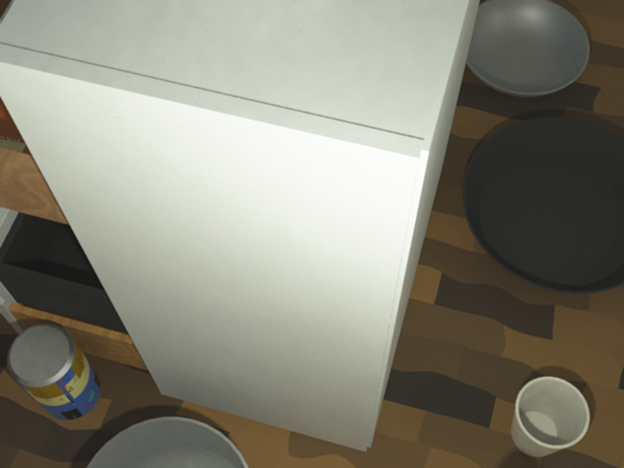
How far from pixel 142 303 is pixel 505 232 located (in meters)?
0.501

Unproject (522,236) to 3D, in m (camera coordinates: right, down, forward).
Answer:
(0.254, 0.003, 1.029)

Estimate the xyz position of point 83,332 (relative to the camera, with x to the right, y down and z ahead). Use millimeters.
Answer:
(-239, 103, 892)

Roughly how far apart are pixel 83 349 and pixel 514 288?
0.497 meters

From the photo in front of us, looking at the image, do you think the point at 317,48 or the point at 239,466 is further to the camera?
the point at 239,466

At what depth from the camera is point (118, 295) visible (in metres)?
0.702

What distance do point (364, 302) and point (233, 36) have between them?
21.0 centimetres

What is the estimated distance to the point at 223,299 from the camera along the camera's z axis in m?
0.644

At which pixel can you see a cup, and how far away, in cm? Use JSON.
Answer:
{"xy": [548, 416], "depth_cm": 92.4}

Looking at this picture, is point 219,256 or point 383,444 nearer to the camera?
point 219,256

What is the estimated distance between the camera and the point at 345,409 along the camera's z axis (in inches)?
31.54

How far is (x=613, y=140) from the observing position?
1049mm

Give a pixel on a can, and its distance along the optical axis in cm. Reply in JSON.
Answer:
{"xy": [54, 371], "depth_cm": 83.1}

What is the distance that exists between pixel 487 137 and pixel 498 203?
0.100m

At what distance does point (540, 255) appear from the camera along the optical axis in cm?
101.7

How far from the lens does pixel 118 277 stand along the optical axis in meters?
0.667

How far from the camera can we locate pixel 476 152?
103.8cm

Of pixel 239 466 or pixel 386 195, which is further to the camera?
pixel 239 466

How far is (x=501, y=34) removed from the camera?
1174 millimetres
